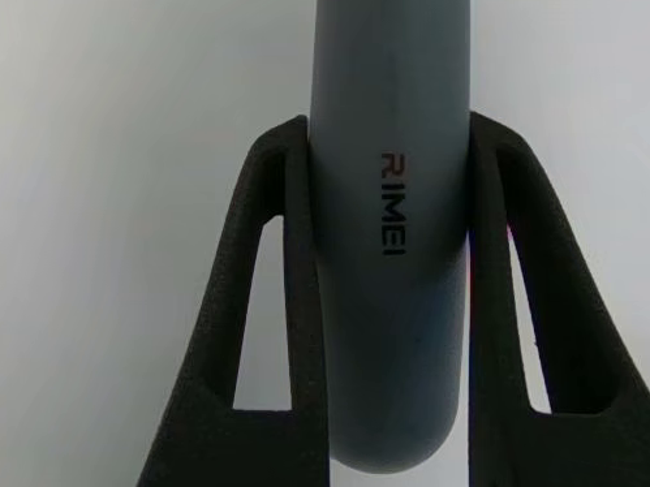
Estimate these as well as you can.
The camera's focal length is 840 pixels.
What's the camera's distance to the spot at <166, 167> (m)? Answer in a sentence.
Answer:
In this image, the depth of the spot at <166, 167> is roughly 0.234 meters.
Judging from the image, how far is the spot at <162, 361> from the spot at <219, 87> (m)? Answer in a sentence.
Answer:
The Euclidean distance from the spot at <162, 361> to the spot at <219, 87> measures 0.078 meters.
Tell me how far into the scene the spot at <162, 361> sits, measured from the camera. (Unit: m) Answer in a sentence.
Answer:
The spot at <162, 361> has a depth from the camera of 0.224 meters.
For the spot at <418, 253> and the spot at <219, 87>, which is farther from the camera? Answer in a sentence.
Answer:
Seen from the camera, of the spot at <418, 253> and the spot at <219, 87> the further one is the spot at <219, 87>.
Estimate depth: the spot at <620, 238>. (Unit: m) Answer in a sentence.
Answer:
In camera coordinates, the spot at <620, 238> has a depth of 0.239 meters.
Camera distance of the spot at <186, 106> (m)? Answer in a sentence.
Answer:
The distance from the camera to the spot at <186, 106> is 0.237 meters.
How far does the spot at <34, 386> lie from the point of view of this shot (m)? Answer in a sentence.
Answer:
From the lens, the spot at <34, 386> is about 0.223 meters away.
